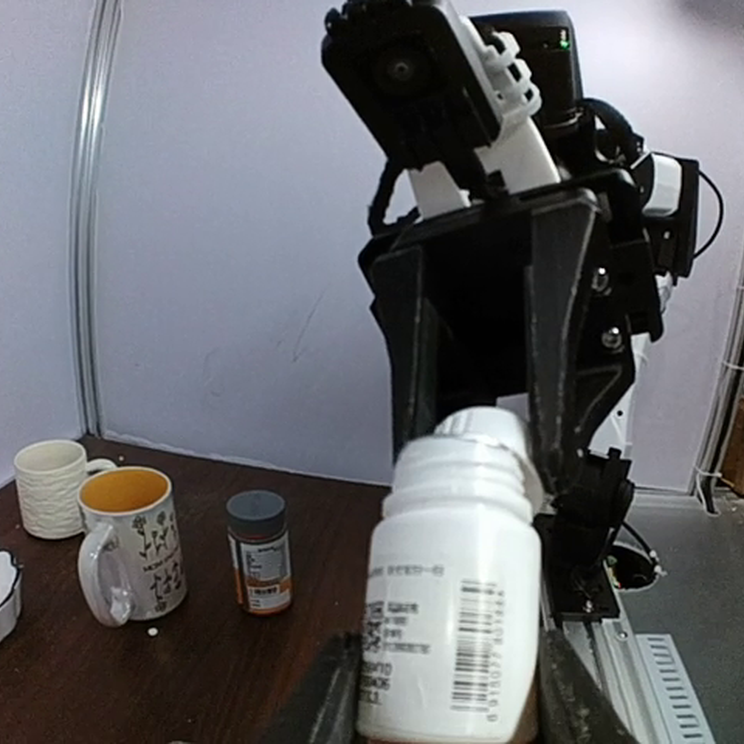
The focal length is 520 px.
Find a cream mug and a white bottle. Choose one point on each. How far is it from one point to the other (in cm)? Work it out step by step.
Cream mug: at (132, 574), depth ≈ 36.8 cm
White bottle: at (451, 611), depth ≈ 7.6 cm
Difference in the image plane ≈ 28.8 cm
Depth difference = 36.8 - 7.6 = 29.2 cm
Distance = √(difference in the image plane² + depth difference²) = √(28.8² + 29.2²) = 41.0 cm
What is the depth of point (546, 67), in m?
0.19
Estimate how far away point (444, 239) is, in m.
0.16
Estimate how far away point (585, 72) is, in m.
0.60
